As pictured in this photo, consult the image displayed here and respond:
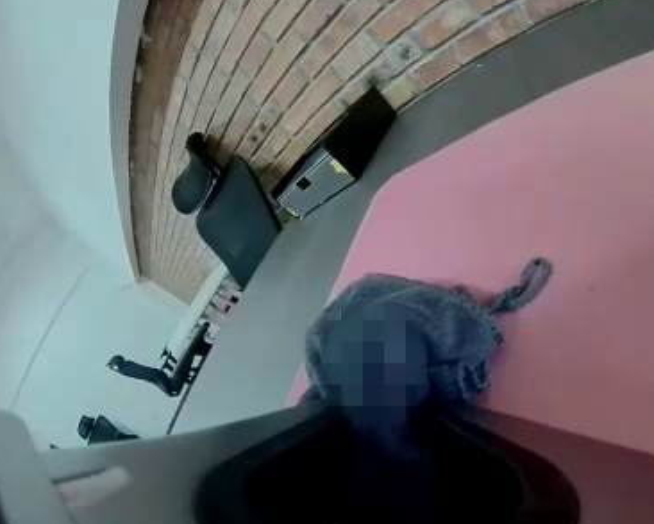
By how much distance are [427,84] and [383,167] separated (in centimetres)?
26.7

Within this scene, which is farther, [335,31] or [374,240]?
[335,31]

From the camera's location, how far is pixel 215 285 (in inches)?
52.56

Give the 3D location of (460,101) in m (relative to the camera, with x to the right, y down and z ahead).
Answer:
(0.172, -0.225, 0.308)

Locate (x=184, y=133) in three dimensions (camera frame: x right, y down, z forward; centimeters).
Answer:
(-52.4, -45.3, 91.0)

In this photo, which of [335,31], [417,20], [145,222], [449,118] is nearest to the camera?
[449,118]

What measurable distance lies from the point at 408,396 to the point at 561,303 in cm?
7.3

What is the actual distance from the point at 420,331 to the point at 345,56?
605 mm

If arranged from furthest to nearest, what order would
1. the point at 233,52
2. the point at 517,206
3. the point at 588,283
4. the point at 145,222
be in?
the point at 145,222 > the point at 233,52 > the point at 517,206 > the point at 588,283

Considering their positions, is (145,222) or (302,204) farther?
(145,222)

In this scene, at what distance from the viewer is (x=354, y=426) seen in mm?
91

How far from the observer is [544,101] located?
0.160 meters

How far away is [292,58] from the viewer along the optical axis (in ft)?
1.790

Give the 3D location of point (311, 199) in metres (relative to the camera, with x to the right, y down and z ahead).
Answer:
(-0.030, -0.117, 0.506)

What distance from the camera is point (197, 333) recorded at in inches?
40.67

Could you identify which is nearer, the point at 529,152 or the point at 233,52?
the point at 529,152

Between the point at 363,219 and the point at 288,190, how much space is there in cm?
25.4

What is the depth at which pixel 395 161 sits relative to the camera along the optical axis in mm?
343

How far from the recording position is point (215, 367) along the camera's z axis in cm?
43.1

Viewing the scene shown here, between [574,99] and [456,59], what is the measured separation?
0.373 meters

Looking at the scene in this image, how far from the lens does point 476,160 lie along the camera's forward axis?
19.1 cm

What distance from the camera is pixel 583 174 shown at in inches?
3.94

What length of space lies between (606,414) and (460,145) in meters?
0.242
